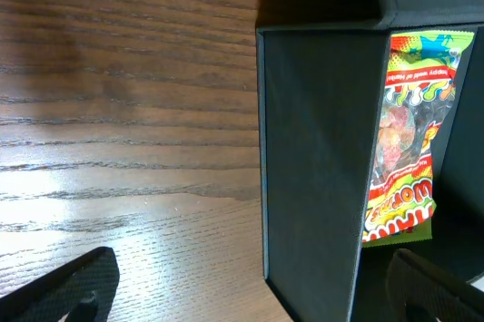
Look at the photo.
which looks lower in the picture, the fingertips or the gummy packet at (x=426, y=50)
The fingertips are lower in the picture.

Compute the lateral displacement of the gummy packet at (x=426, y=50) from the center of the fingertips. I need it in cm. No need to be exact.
Looks like 11 centimetres to the right.

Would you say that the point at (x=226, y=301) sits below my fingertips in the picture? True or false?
True.

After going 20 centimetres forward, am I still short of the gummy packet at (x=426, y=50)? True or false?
False

